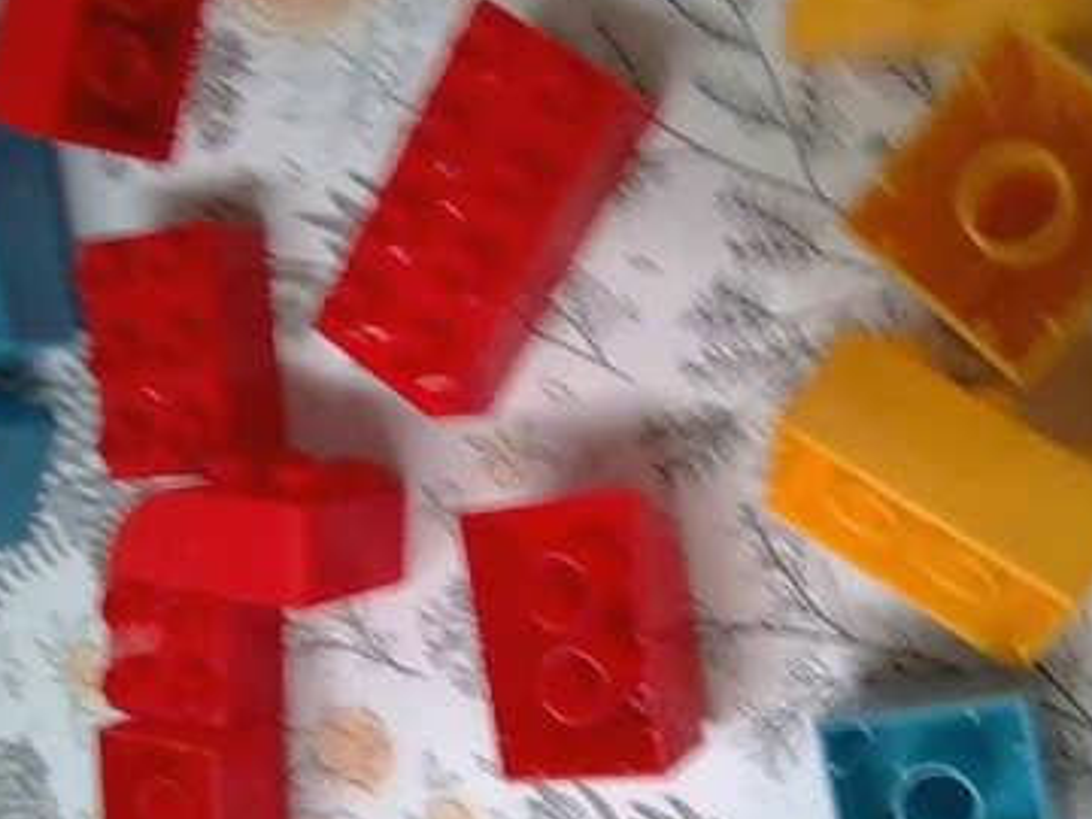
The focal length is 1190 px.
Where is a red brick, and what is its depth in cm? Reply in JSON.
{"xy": [580, 629], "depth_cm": 19.5}
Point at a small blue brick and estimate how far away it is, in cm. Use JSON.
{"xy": [938, 799], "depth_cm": 17.8}
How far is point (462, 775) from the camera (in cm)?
23.5
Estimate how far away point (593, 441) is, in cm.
21.4
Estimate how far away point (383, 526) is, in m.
0.224
